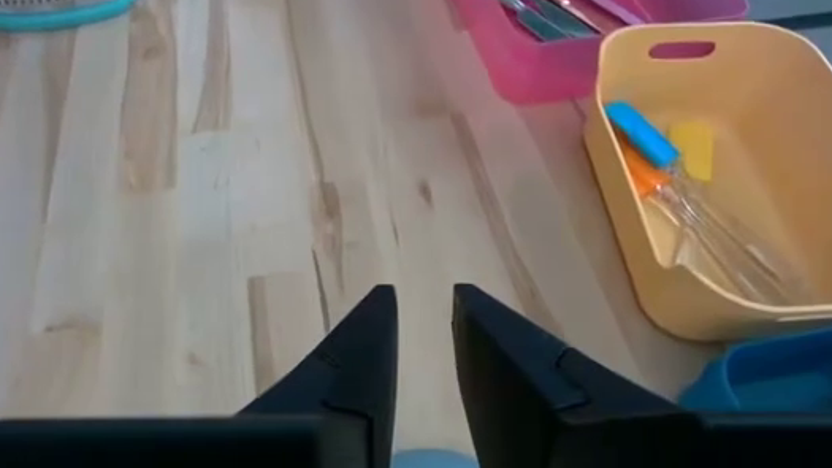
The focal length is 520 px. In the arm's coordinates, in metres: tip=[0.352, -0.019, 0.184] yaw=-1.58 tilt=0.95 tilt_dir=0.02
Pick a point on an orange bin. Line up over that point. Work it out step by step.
Orange bin: pixel (740, 76)
Going straight down, the gripper lands at: (417, 466)
Offset right in the image ≈ 0.238 m
Offset up in the image ≈ 0.248 m
Image right, in the arm's axes = (cos(yaw), sin(yaw)) = (cos(-1.58), sin(-1.58)) = (-0.009, -1.000)
Image up, in the arm's axes = (-sin(yaw), cos(yaw)) = (1.000, -0.009)
Move = offset right × image right + offset up × image up = 0.238 × (-0.009, -1.000) + 0.248 × (1.000, -0.009) = (0.246, -0.240) m
Goal = tip + move = (0.352, -0.019) + (0.246, -0.240) = (0.598, -0.259) m
Length of the move = √(0.246² + (-0.240)²) = 0.344 m
Lined up to begin with (within 0.02 m)? 0.344 ≥ 0.02, so no
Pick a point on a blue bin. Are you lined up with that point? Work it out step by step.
Blue bin: pixel (821, 370)
Going straight down, the gripper lands at: (417, 466)
Offset right in the image ≈ 0.233 m
Offset up in the image ≈ 0.050 m
Image right, in the arm's axes = (cos(yaw), sin(yaw)) = (cos(-1.58), sin(-1.58)) = (-0.009, -1.000)
Image up, in the arm's axes = (-sin(yaw), cos(yaw)) = (1.000, -0.009)
Move = offset right × image right + offset up × image up = 0.233 × (-0.009, -1.000) + 0.050 × (1.000, -0.009) = (0.048, -0.233) m
Goal = tip + move = (0.352, -0.019) + (0.048, -0.233) = (0.400, -0.252) m
Length of the move = √(0.048² + (-0.233)²) = 0.238 m
Lined up (within 0.02 m)? 0.238 ≥ 0.02, so no
